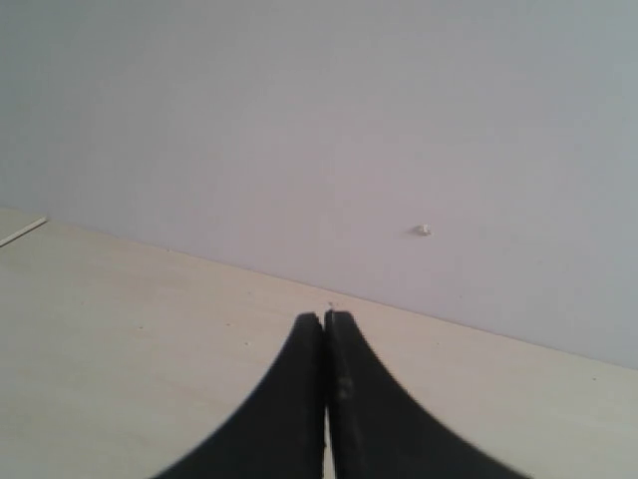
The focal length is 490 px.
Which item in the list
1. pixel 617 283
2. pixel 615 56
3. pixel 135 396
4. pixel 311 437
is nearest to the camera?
pixel 311 437

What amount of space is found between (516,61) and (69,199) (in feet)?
2.03

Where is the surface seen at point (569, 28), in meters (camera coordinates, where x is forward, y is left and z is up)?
(0.532, -0.271, 0.202)

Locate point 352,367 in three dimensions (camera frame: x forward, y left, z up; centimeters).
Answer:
(8.8, -0.6, -2.7)

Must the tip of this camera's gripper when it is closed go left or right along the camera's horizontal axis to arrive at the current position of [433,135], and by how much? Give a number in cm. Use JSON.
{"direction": "right", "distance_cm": 14.0}

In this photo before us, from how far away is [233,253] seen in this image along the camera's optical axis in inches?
28.28

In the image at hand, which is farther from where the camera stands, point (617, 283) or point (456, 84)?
point (617, 283)

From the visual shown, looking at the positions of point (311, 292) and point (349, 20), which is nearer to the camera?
point (349, 20)

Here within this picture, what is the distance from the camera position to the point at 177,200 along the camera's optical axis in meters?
0.69

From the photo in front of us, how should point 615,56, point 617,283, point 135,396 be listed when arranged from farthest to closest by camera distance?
point 617,283 > point 615,56 > point 135,396

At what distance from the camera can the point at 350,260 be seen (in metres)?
0.70

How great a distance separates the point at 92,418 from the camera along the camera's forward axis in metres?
0.41

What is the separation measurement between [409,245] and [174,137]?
13.65 inches

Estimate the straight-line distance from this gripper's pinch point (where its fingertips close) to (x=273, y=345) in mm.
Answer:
467

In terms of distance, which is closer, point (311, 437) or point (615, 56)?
point (311, 437)

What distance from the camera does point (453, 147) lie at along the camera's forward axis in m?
0.61

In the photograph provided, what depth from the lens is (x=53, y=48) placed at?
61.6cm

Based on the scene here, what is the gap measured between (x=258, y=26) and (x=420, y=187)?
278 mm

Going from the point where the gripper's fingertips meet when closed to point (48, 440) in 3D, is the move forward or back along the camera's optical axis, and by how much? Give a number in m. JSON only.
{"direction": "forward", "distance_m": 0.258}

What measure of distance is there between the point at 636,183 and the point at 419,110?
0.28m

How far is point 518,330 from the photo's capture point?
71.3cm

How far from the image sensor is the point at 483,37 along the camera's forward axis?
546 mm

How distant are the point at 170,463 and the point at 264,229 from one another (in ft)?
1.16

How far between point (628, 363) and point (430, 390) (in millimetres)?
359

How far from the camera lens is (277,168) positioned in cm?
64.8

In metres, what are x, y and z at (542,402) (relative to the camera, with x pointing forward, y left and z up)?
(0.590, -0.268, -0.221)

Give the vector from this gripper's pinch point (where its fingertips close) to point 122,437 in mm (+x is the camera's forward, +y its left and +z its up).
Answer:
(278, 158, -145)
